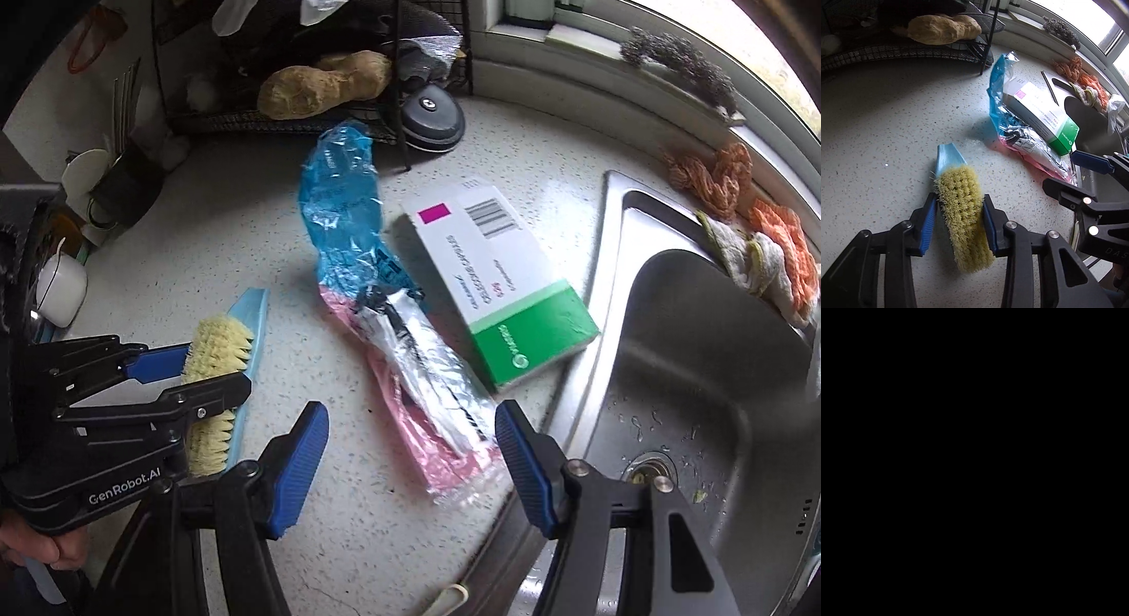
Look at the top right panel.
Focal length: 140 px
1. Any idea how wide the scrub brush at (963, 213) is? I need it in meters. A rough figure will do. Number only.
0.03
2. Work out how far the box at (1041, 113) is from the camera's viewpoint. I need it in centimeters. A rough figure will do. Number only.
16
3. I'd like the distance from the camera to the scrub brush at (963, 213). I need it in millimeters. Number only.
89
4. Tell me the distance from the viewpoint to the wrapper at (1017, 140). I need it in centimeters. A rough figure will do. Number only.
15
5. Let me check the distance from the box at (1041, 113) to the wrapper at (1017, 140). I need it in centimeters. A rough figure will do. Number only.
5
